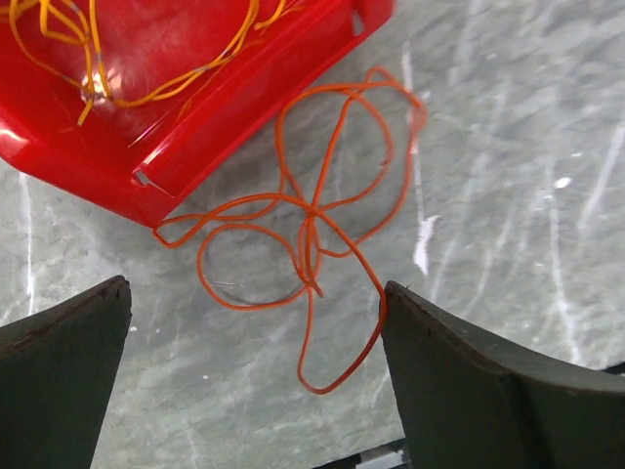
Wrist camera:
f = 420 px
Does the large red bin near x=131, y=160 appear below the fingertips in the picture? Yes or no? No.
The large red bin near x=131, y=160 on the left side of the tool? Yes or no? Yes.
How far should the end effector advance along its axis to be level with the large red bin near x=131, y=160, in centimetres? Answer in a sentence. Only counting the approach direction, the large red bin near x=131, y=160 is forward of the fingertip plane by 3 cm.
